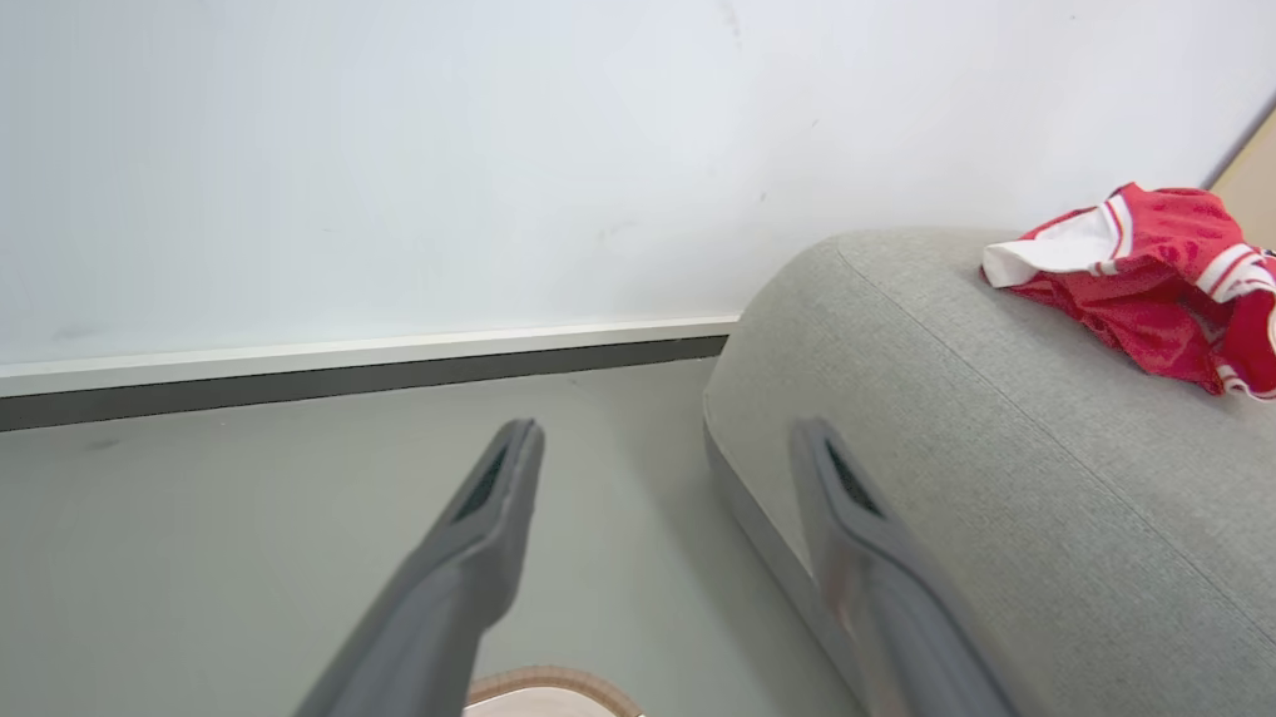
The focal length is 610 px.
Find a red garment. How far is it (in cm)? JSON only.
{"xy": [1138, 263], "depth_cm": 38.0}
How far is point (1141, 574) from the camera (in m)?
0.34
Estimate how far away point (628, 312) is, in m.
0.78
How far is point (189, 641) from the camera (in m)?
0.44
